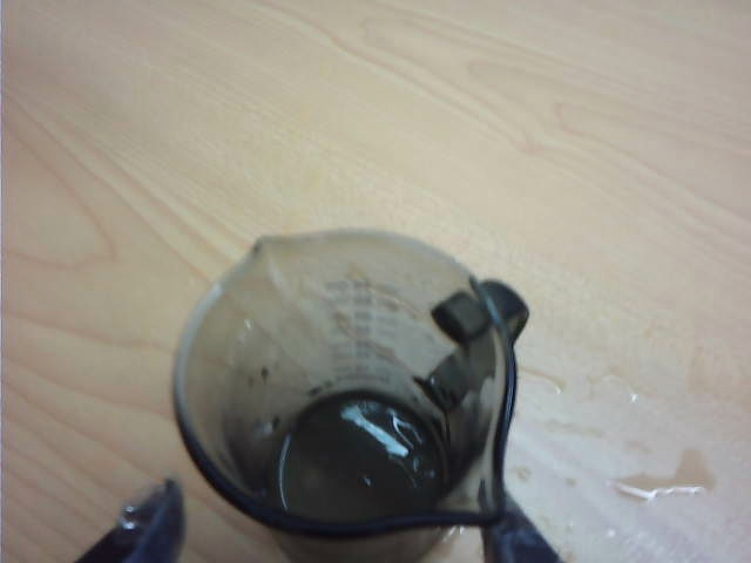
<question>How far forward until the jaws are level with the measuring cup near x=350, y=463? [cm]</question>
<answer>Moving straight along its axis, the tool tip reaches the level of the measuring cup near x=350, y=463 after 3.4 cm.</answer>
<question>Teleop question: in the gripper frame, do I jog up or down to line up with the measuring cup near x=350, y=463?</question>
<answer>For pointing at the measuring cup near x=350, y=463, the required vertical shift in the end effector's frame is down.</answer>
